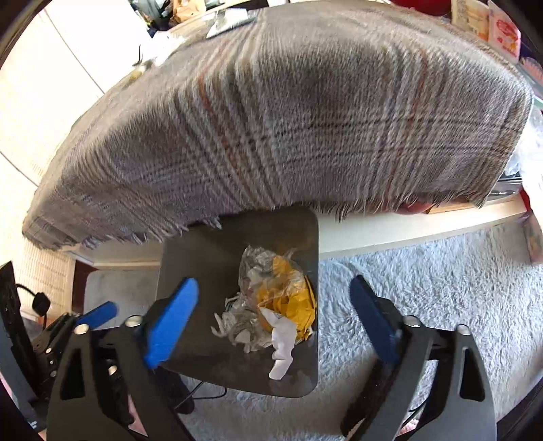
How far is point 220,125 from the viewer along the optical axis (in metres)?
0.11

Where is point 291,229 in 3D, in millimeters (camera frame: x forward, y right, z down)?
(210, 20, 7)

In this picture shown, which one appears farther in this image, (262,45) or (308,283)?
(308,283)

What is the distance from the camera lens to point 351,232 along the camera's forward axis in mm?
368

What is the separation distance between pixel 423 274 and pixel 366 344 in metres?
0.18

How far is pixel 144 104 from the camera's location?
103 mm

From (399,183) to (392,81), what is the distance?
98 millimetres

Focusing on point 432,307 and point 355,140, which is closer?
point 355,140

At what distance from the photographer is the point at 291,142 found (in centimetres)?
12.3

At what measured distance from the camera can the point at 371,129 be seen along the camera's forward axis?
0.11 m

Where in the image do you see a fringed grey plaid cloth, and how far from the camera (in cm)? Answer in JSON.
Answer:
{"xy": [288, 118], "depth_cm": 10.7}

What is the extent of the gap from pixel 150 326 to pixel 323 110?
0.14m

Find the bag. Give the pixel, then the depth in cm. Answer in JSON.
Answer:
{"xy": [285, 288], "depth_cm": 18.5}

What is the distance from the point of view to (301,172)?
15.1 cm

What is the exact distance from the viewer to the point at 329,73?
0.08 m

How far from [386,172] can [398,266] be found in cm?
30.4

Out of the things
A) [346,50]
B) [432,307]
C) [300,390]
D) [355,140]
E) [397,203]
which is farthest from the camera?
[432,307]

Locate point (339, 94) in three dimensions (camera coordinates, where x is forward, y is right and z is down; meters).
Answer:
(0.090, 0.036, -0.067)

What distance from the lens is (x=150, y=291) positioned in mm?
486
